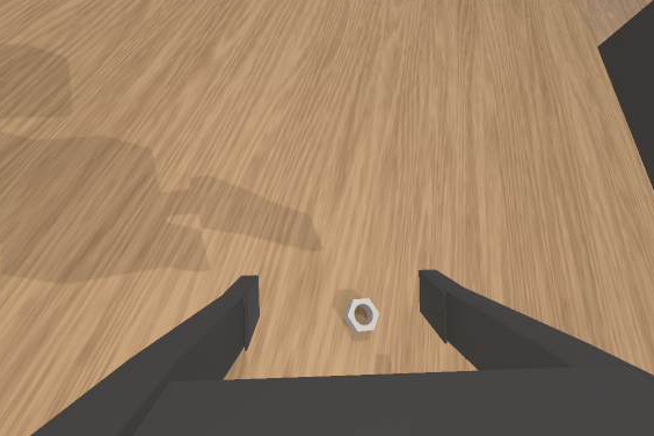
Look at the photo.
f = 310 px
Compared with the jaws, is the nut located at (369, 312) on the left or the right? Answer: Right.
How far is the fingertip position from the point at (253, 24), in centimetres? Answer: 24.3 centimetres.
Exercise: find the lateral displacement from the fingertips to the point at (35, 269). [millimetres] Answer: Left by 147 millimetres.
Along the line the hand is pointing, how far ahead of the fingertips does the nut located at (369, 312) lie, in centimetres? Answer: 4.1 centimetres.
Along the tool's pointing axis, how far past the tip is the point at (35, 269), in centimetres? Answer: 2.1 centimetres.
